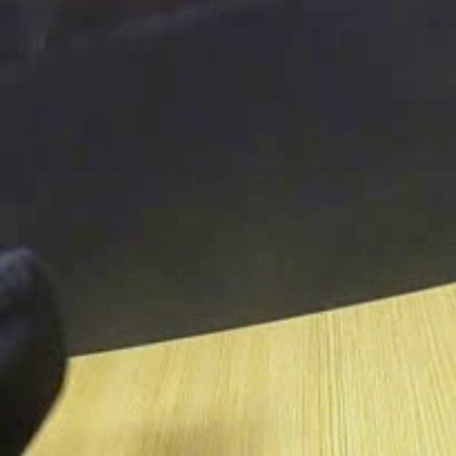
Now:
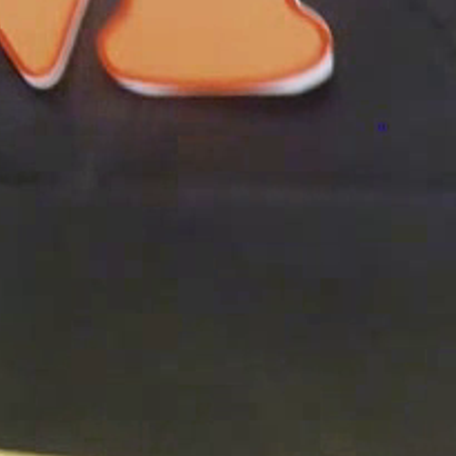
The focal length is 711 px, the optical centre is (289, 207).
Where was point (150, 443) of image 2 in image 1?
[202, 305]
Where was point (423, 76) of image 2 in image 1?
out of view
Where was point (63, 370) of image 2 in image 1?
[89, 253]
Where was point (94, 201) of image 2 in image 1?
[57, 65]
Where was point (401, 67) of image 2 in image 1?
out of view
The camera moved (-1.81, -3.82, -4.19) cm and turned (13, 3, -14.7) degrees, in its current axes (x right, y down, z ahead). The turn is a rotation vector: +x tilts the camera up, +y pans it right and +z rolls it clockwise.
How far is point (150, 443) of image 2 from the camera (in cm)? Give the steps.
In image 1: (202, 305)
Lens distortion: too large to triangulate
Depth by eye ~ 58.6 cm
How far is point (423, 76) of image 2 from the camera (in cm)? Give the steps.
In image 1: out of view, so can't triangulate
Depth by eye ~ 44.1 cm
